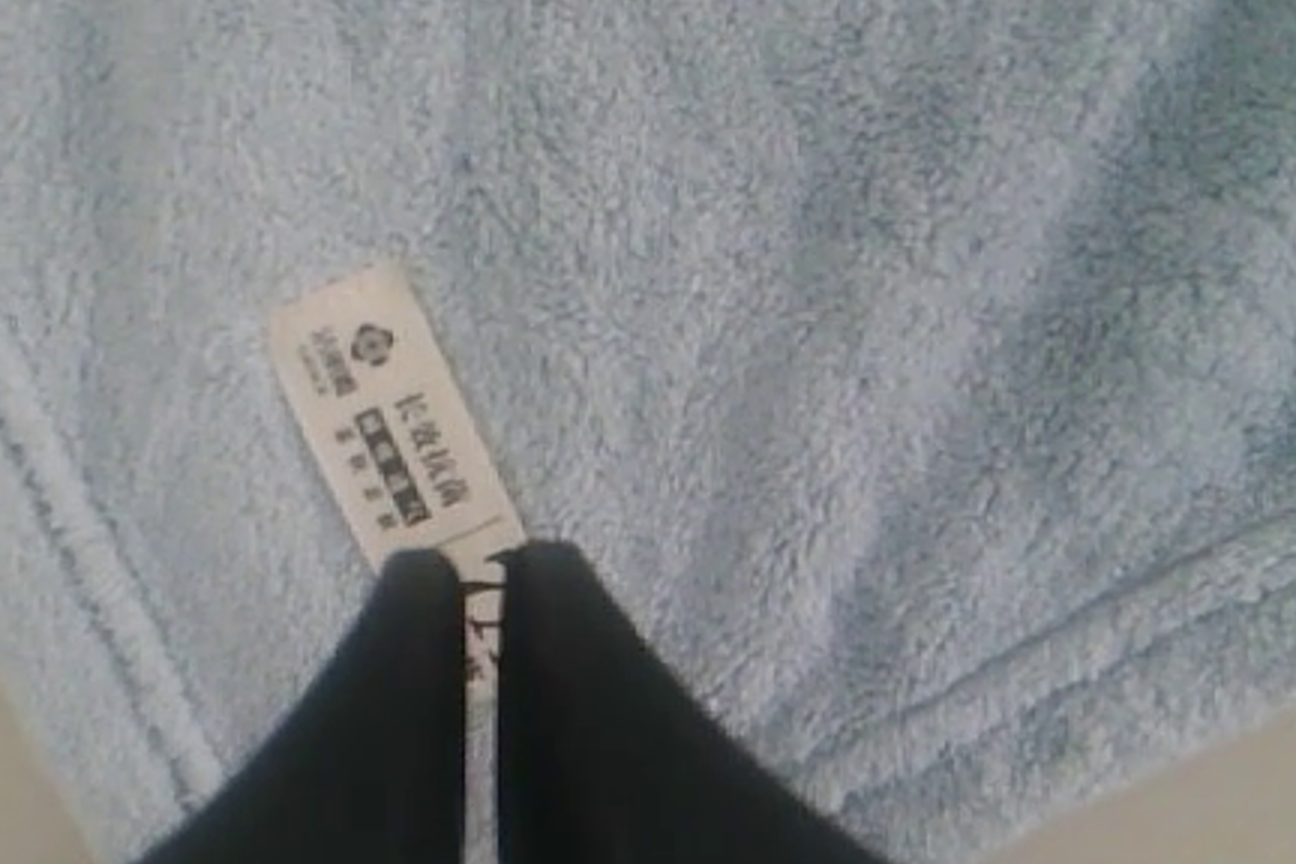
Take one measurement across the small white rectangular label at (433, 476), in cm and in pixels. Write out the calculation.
Real span ≈ 2.0 cm
Endpoints: (346, 518), (484, 452)
Span in the image = √((484 - 346)² + (518 - 452)²) = 153 px
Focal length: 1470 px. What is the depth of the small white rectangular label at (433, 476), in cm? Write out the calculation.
Depth = focal length · real span / span in the image = 1470 · 2.0 / 153 = 19.2 cm
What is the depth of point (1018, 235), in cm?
18.6
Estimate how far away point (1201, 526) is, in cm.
19.0
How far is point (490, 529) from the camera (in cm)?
19.3
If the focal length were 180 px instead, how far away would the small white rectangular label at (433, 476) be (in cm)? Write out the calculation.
Depth = focal length · real span / span in the image = 180 · 2.0 / 153 = 2.4 cm
